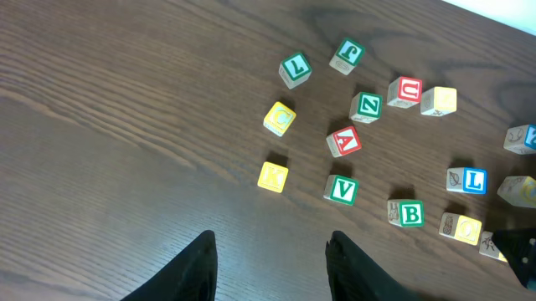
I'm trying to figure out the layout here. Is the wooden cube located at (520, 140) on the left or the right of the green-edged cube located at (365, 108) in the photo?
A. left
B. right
B. right
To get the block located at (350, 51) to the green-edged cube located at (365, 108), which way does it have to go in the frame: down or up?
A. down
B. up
A. down
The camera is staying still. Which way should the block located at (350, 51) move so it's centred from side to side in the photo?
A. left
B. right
A. left
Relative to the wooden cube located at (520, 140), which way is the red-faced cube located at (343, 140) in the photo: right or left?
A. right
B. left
B. left
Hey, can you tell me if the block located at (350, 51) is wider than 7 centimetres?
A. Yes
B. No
B. No
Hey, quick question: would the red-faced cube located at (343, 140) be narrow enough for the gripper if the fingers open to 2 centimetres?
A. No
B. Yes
A. No
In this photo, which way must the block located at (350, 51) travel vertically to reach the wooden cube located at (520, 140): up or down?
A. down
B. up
A. down
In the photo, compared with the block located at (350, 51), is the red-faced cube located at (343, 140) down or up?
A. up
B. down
B. down
